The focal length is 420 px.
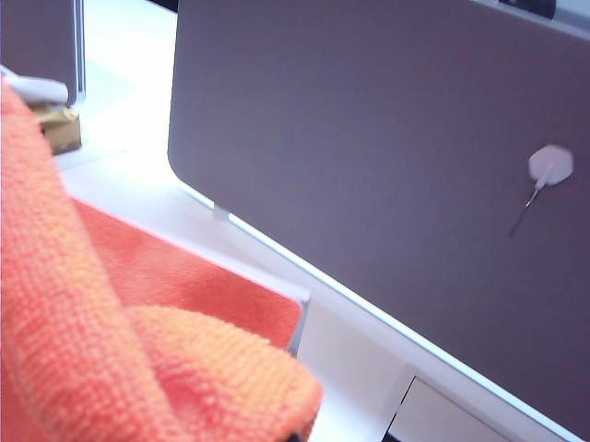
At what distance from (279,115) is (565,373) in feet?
1.23

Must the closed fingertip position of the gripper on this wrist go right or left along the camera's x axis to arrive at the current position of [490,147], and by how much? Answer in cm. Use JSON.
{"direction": "right", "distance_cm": 16.7}

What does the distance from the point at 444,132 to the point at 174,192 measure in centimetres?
38.5

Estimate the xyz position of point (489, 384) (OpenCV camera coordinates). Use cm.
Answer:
(20.3, 17.7, 45.3)

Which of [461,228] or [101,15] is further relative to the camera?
[101,15]

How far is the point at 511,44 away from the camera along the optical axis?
315mm

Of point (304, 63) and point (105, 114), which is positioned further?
point (105, 114)

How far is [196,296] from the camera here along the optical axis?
19.0 cm

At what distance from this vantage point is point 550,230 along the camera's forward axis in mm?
349

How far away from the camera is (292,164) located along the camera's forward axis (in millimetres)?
467

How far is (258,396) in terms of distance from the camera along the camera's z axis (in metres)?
0.08

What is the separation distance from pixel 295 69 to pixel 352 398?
32.9cm

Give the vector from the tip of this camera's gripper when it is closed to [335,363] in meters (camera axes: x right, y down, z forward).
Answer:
(0.045, 0.112, 0.340)

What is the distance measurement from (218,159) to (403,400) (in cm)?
34.6

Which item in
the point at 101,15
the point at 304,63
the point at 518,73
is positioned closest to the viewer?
the point at 518,73

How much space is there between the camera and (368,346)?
18.30 inches

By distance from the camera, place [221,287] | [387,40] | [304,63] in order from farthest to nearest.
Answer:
[304,63] → [387,40] → [221,287]

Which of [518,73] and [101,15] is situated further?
[101,15]

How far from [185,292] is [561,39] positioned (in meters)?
0.31

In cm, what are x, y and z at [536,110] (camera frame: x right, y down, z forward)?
(18.1, -8.4, 32.2)

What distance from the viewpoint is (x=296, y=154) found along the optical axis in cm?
45.8

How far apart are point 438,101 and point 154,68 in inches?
30.07

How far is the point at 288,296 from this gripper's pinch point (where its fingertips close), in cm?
9.1

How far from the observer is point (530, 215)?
353mm

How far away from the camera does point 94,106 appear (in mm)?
733

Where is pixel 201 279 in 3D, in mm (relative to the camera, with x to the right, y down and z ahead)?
(-45, 27, 190)

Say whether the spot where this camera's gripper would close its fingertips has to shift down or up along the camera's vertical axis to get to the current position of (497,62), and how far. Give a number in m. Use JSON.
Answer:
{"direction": "up", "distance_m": 0.158}
